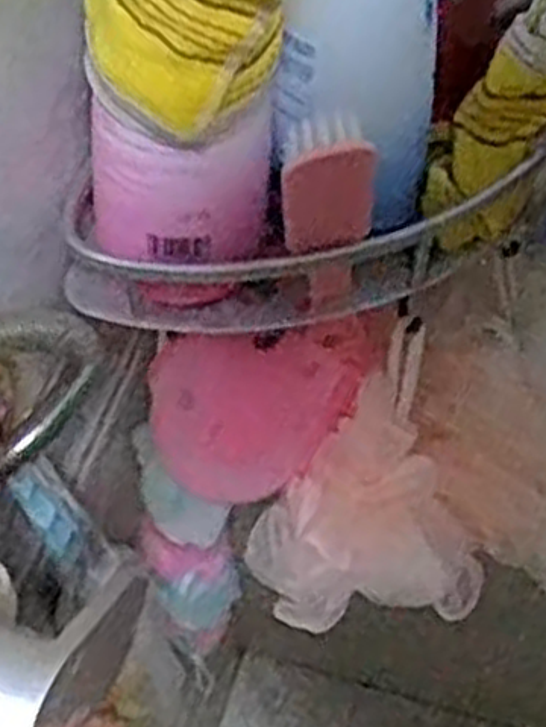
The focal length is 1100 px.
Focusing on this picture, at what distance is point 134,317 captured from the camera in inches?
18.24

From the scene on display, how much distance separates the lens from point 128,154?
0.40 meters

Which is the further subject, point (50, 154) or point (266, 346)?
point (266, 346)

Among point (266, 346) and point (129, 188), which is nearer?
point (129, 188)

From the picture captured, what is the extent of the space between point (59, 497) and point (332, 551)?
4.95 inches

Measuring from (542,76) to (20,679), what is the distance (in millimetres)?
301

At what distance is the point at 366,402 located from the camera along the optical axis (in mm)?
505

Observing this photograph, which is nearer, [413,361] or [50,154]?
[50,154]

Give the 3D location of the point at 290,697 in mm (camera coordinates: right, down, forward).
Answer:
(20, 376, 1269)

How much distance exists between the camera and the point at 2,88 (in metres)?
0.38

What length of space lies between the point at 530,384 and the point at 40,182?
9.82 inches

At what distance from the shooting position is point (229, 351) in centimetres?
49.7

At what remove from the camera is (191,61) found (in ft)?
1.19

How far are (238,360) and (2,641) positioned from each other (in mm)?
238

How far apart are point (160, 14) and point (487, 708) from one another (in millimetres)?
1023

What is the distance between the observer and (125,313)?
46.4 centimetres

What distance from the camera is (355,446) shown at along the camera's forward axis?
1.664ft

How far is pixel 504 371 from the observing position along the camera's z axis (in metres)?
0.53

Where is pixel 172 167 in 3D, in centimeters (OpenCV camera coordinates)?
(-3.7, -7.2, 40.0)

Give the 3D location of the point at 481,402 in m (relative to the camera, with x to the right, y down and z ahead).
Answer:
(0.101, 0.019, 0.536)

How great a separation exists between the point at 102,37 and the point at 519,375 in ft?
0.85
